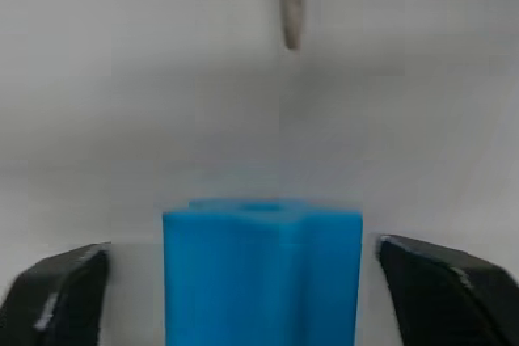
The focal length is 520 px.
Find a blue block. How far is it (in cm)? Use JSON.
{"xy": [261, 271], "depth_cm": 8.1}
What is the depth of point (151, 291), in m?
0.10
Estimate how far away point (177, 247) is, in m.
0.09
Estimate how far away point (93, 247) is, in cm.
10.0
